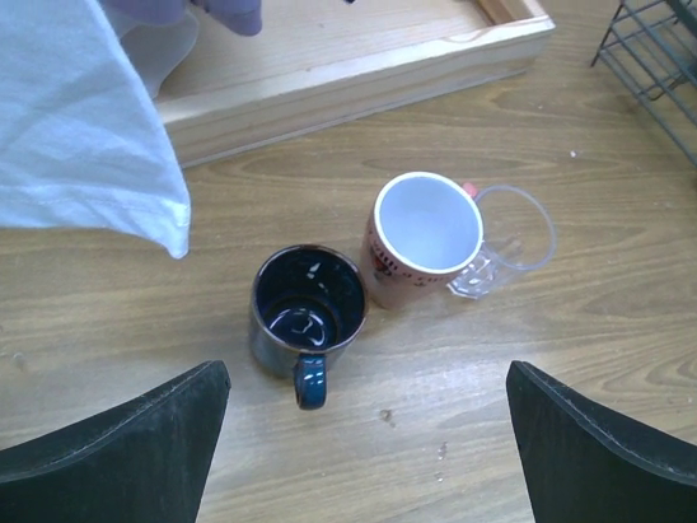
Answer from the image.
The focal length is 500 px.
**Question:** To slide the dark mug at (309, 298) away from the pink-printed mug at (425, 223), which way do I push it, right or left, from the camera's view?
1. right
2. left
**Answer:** 2

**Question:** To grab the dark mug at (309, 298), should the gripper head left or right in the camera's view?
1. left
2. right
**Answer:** 1

